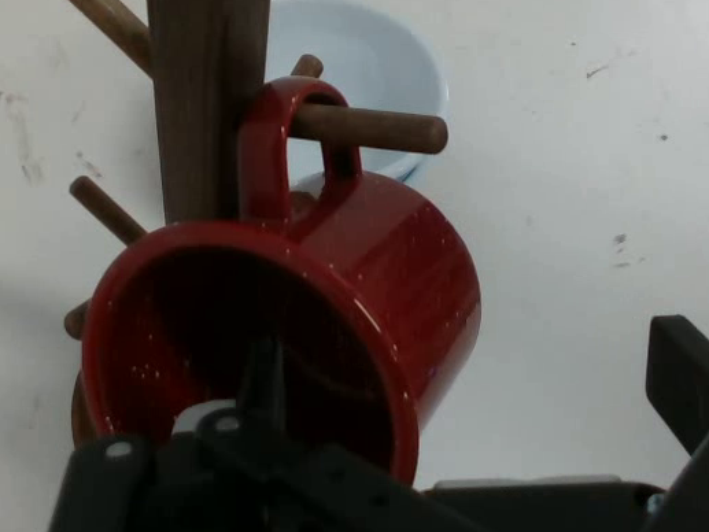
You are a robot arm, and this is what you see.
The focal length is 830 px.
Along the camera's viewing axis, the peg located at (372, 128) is 8.2in out.
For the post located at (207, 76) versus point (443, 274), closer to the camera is the post located at (207, 76).
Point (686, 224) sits 22.8in from the camera.
